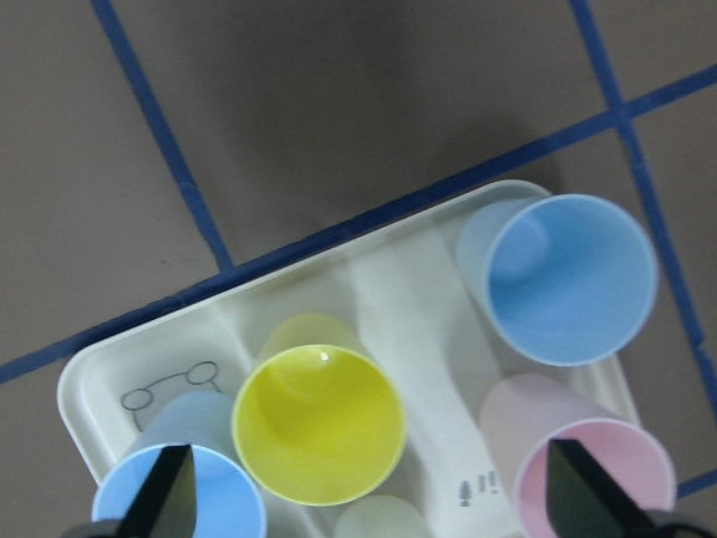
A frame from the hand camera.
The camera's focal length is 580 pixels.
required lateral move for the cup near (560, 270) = Right
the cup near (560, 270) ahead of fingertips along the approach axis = 13.1 cm
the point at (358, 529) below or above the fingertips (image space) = Below
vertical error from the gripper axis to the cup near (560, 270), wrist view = Up 3.1 cm
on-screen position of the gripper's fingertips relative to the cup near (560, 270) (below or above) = Below
